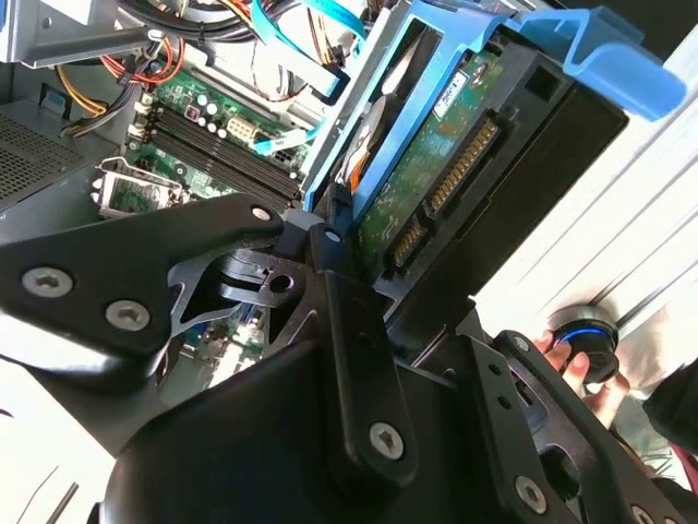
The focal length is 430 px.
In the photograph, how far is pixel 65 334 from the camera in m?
0.061

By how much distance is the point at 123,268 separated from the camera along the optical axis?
0.248ft

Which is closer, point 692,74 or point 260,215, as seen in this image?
point 260,215

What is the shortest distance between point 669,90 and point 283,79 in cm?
28.4

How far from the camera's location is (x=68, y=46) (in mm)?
234

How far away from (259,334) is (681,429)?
70.1cm

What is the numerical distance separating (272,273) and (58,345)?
5.2cm

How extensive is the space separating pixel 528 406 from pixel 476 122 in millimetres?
71

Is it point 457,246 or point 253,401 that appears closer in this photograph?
point 253,401

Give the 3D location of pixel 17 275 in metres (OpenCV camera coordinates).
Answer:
(-0.050, 0.002, 0.065)

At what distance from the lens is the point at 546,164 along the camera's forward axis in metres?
0.089

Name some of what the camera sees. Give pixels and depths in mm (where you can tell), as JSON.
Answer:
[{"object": "disk", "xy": [437, 180], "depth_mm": 104}, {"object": "blue ribbon cable", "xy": [269, 34]}, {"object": "processor socket", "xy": [129, 191], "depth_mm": 390}, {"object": "blue carrier", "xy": [409, 131], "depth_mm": 128}, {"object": "motherboard", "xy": [214, 120], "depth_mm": 347}, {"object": "blue ring", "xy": [584, 334]}]

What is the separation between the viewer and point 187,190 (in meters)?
0.388

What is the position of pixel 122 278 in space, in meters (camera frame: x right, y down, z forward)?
(-0.039, 0.003, 0.073)

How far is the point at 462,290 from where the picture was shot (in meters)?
0.108

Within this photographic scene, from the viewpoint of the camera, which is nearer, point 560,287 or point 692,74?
point 692,74

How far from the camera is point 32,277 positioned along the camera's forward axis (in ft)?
0.215

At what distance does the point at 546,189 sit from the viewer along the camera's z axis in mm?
92
